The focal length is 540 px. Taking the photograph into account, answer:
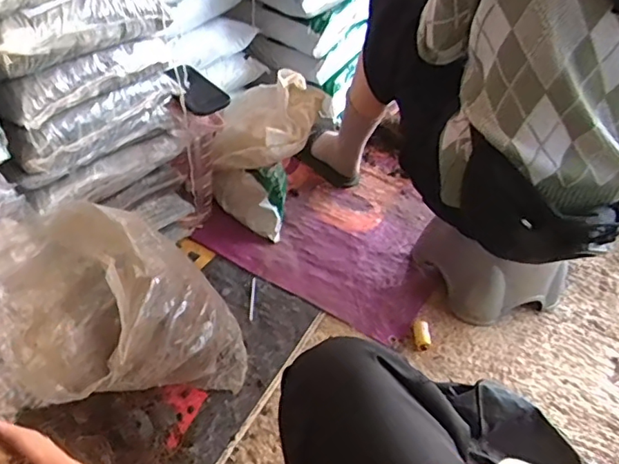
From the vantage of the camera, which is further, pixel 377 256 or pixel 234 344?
pixel 377 256

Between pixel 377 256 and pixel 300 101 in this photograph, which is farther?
pixel 377 256

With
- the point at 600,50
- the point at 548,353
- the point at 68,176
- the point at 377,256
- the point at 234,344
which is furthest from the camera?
the point at 377,256

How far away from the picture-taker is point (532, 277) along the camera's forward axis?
1.034 m

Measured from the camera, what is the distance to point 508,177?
80.8 centimetres

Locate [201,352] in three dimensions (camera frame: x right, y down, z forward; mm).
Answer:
(-167, 186, 821)

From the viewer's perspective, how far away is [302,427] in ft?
1.507

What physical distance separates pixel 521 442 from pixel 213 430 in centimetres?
45.5

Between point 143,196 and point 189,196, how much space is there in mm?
127

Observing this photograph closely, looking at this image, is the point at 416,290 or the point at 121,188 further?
the point at 416,290

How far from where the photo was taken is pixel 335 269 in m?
1.102

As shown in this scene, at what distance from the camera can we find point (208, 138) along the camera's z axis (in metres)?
1.070

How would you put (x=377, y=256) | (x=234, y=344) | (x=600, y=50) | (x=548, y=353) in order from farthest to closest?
(x=377, y=256) → (x=548, y=353) → (x=234, y=344) → (x=600, y=50)

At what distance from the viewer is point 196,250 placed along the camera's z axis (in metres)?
1.098

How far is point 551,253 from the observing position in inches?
32.33

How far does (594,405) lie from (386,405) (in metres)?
0.648

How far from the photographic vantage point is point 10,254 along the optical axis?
2.267 feet

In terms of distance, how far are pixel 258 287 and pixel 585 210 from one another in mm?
573

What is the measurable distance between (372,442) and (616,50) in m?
0.586

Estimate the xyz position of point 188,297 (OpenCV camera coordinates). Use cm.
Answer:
(-17.4, 9.4, 76.9)

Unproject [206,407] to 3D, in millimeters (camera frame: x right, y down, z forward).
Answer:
(-168, 284, 864)

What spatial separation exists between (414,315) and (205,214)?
1.607ft

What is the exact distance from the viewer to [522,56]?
2.468ft
